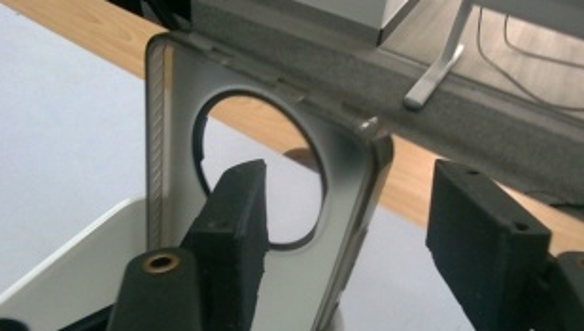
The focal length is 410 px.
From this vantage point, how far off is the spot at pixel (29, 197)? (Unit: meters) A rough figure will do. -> 0.28 meters
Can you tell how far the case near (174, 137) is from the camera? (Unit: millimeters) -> 138 millimeters
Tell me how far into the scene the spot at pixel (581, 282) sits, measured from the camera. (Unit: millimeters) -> 60 millimeters
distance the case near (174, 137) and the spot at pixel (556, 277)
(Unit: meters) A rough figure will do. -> 0.11 meters
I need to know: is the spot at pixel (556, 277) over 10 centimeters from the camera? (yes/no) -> no
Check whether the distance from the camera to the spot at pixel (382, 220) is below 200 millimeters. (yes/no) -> no
